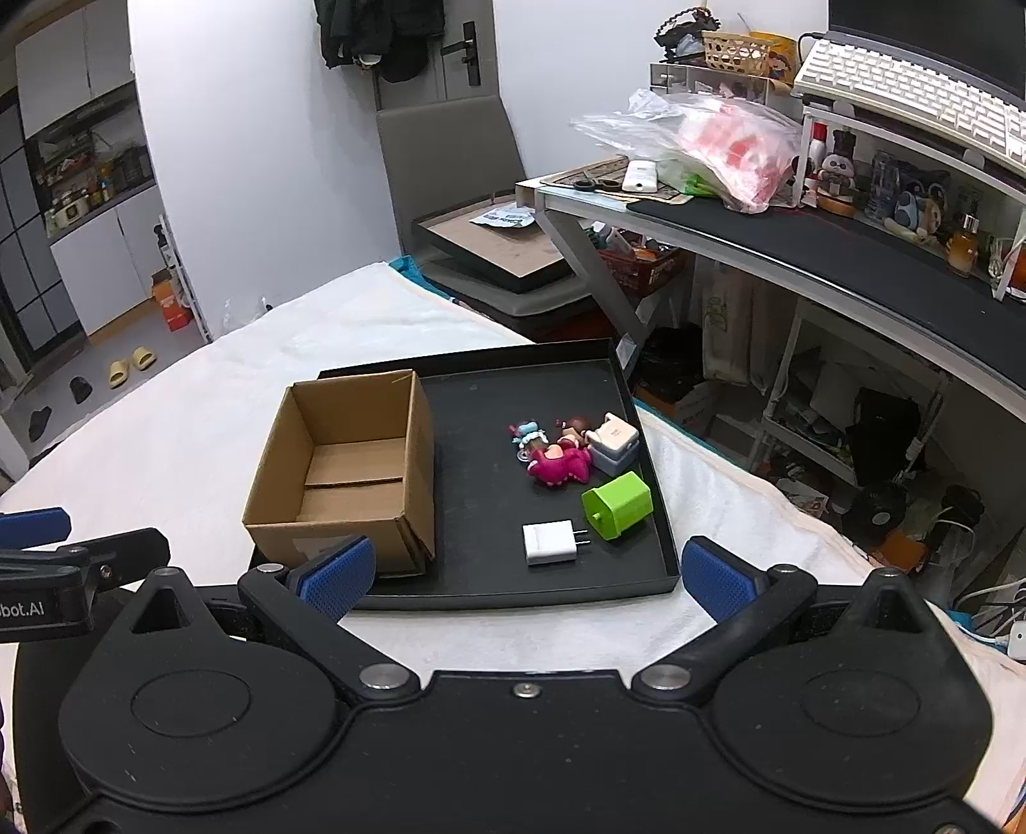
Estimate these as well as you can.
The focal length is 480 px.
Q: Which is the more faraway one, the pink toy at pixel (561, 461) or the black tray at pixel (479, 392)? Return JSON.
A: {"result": "black tray"}
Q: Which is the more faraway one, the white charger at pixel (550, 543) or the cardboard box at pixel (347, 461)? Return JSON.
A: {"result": "cardboard box"}
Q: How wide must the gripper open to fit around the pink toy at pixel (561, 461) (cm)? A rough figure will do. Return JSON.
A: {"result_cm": 4}
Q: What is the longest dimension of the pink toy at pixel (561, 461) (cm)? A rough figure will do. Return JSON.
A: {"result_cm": 7}
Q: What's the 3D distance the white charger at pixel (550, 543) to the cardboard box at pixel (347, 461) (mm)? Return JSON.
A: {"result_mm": 257}
